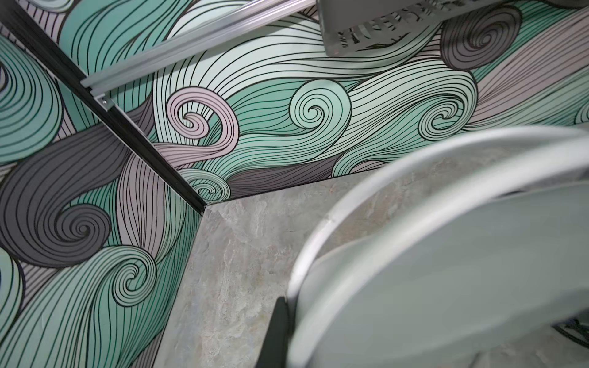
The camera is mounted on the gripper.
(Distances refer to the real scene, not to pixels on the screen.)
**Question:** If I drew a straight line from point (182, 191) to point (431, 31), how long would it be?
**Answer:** 70.6 centimeters

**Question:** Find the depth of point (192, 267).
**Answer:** 55.0 centimeters

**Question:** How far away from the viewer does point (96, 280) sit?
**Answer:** 41.1 centimeters

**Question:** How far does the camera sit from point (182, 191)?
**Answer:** 64.6 centimeters

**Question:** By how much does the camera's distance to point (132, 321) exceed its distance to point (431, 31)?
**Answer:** 9.1 centimeters

